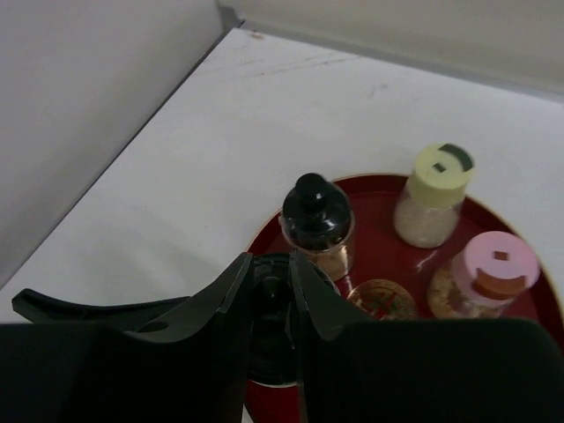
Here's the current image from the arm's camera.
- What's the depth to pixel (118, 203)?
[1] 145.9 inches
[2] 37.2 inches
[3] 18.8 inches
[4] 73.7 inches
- [3] 18.8 inches
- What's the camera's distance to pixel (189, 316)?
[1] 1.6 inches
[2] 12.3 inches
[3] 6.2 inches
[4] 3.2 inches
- [4] 3.2 inches
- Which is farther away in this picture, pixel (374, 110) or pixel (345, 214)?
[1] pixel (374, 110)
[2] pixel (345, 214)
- [1] pixel (374, 110)
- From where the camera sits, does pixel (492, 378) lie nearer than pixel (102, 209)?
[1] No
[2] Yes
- [2] Yes
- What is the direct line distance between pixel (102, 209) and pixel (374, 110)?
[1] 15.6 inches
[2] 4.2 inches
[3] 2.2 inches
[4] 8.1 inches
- [1] 15.6 inches
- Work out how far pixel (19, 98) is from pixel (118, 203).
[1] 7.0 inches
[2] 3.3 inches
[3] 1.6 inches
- [1] 7.0 inches
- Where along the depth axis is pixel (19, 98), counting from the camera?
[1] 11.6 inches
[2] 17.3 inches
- [2] 17.3 inches
